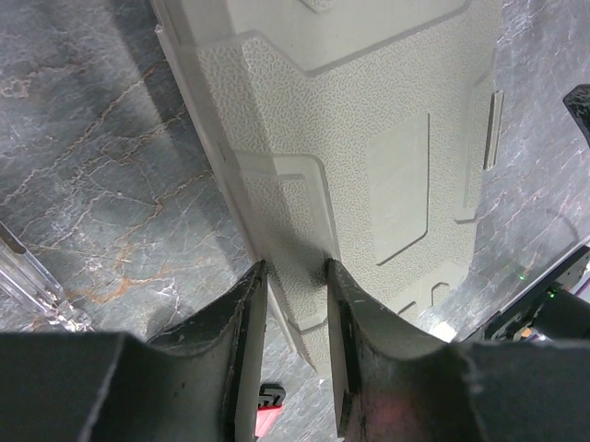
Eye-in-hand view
The camera is separated from pixel (x=455, y=20) by 0.12 meters.
Between pixel (x=398, y=181) and pixel (x=576, y=29), the nearer to the camera turns out to be pixel (x=398, y=181).
Measured from the camera, the closer of pixel (x=20, y=115) and pixel (x=135, y=231) is pixel (x=20, y=115).
Ranking pixel (x=332, y=312) and pixel (x=355, y=250) by depth, the farther comes out as pixel (x=355, y=250).
The real-world distance between pixel (x=398, y=181) and pixel (x=576, y=29) is approximately 0.21 meters.
The 3D distance between pixel (x=455, y=20) and pixel (x=20, y=115) comes to 0.14 meters.
